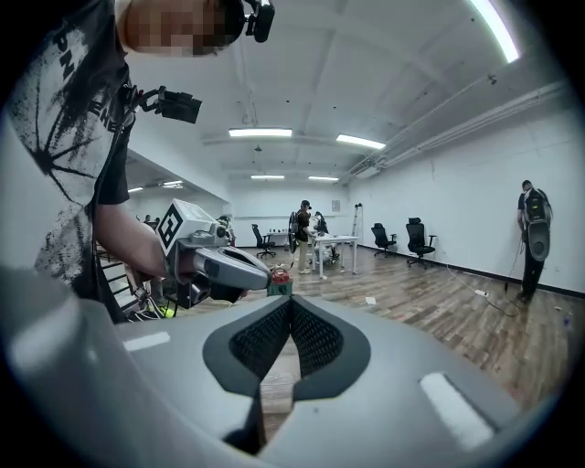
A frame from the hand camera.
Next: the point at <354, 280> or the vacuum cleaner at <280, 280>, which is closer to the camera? the vacuum cleaner at <280, 280>
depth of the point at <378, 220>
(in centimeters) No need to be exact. 432 centimeters
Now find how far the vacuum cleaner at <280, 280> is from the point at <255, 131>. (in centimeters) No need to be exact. 259 centimeters
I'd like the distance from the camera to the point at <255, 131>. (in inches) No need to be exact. 88 inches
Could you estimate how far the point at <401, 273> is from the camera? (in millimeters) 2303 millimeters
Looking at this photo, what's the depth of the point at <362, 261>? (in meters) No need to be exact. 3.46 meters
